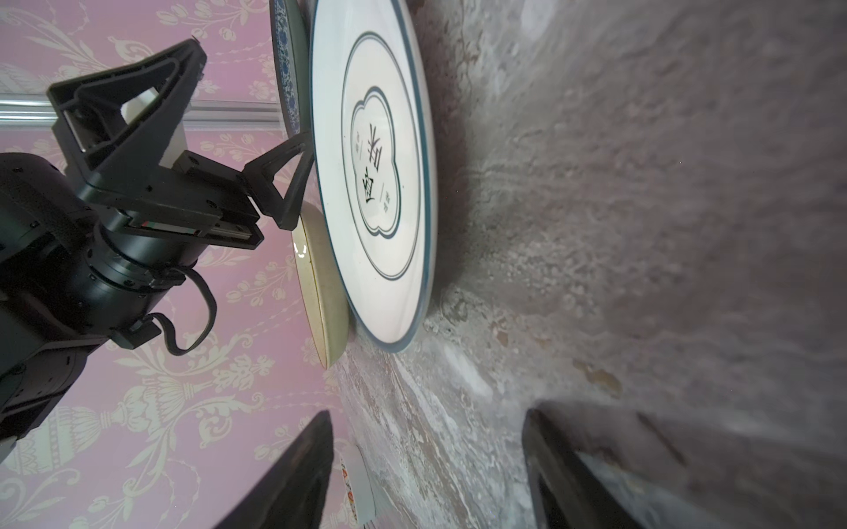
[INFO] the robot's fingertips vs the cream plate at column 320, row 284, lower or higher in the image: lower
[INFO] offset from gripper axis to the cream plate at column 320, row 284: 91 millimeters left, then 44 millimeters down
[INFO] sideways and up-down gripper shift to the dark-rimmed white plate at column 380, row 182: 25 millimeters left, then 51 millimeters up
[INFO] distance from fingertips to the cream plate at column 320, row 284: 186 millimeters
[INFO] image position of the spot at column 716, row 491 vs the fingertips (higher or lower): lower
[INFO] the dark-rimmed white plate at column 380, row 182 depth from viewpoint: 161 millimeters
